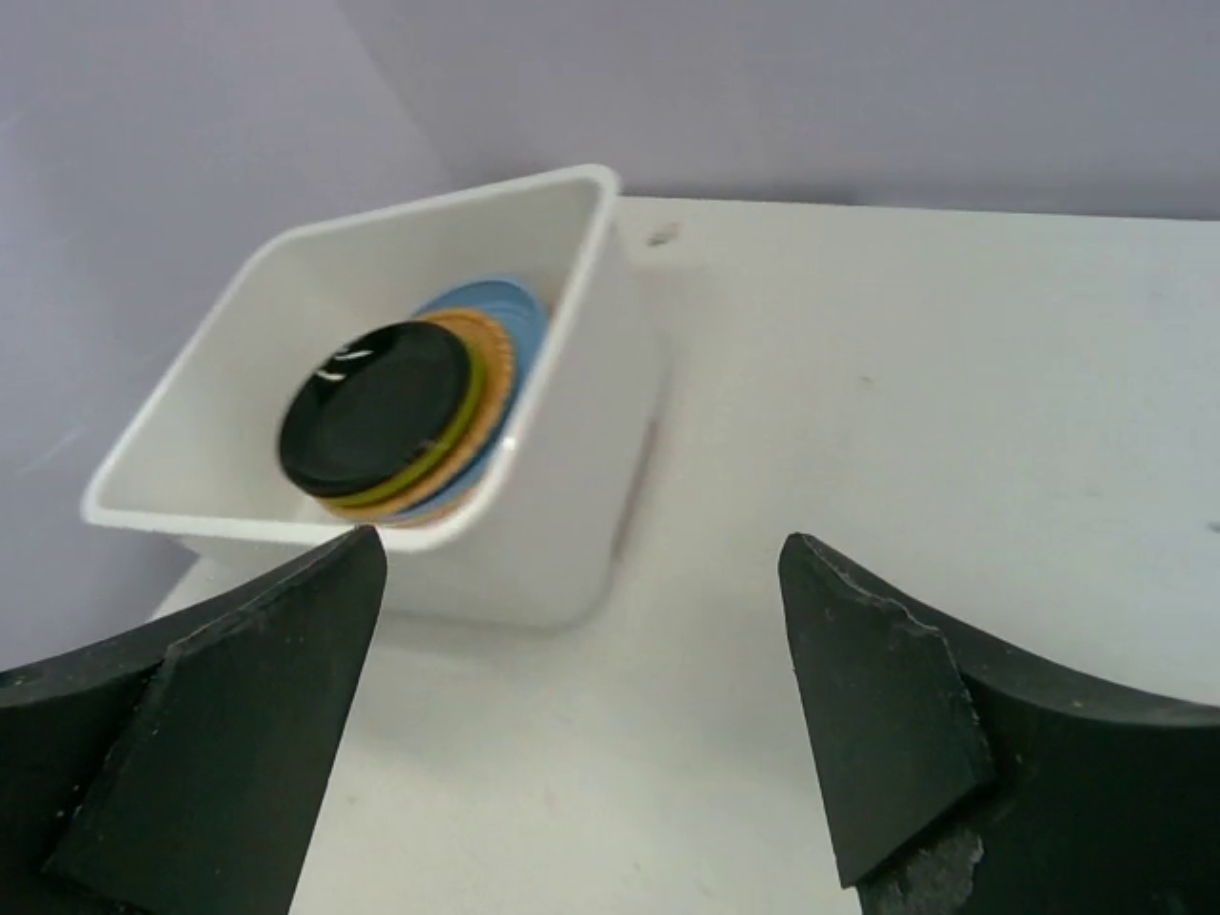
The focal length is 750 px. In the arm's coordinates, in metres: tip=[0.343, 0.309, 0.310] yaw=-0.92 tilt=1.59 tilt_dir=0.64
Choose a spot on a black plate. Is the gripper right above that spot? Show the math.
Black plate: at (384, 399)
Going straight down, the gripper lands at: (843, 863)
Error right in the image: about -0.235 m
Error up in the image: about 0.282 m
Image right, in the arm's axes = (cos(yaw), sin(yaw)) = (cos(-0.92), sin(-0.92)) = (0.606, -0.796)
Image up, in the arm's axes = (-sin(yaw), cos(yaw)) = (0.796, 0.606)
Move = error right * image right + error up * image up = -0.235 * (0.606, -0.796) + 0.282 * (0.796, 0.606) = (0.082, 0.358) m
New position = tip + move = (0.343, 0.309) + (0.082, 0.358) = (0.425, 0.667) m
Distance to move = sqrt(0.082^2 + 0.358^2) = 0.367 m
Lined up (within 0.02 m)? 0.367 >= 0.02, so no
